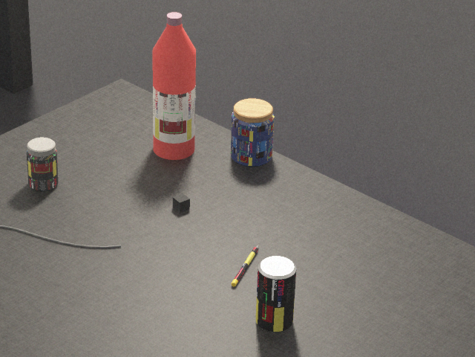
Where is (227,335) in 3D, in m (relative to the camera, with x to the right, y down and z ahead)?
(-0.017, 0.272, 2.353)

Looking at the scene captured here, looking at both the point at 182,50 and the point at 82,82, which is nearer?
the point at 182,50

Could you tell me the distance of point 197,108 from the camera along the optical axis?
15.906 feet

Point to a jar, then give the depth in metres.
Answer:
[42,164], 2.683 metres

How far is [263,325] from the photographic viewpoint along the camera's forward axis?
2.358 m

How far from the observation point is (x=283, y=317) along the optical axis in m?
2.344

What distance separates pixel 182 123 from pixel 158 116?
0.051 metres

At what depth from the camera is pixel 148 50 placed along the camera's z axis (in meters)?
5.221

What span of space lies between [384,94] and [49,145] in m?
2.474

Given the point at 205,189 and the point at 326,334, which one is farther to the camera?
the point at 205,189

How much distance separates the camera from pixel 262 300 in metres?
2.334

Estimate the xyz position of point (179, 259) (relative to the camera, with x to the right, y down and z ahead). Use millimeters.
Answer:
(-108, 151, 2541)

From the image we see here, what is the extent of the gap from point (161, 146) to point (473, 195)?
1837mm

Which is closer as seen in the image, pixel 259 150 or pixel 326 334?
pixel 326 334

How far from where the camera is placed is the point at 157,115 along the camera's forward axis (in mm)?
2799

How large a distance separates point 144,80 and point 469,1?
152.6cm

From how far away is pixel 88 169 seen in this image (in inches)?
110.21

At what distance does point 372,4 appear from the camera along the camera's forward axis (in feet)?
18.456
